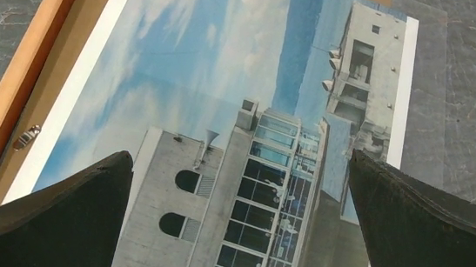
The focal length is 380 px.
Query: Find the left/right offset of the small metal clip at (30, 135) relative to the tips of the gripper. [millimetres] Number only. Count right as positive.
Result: -159
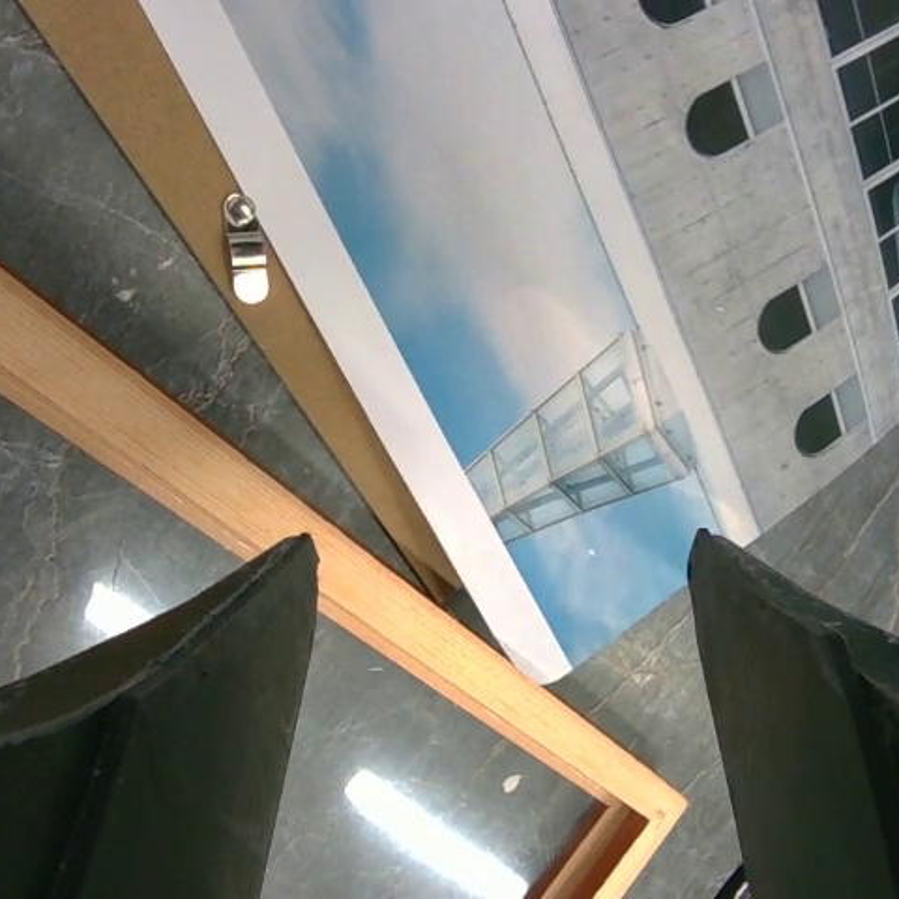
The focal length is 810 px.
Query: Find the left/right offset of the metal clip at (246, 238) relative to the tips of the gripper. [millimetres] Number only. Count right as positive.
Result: -57
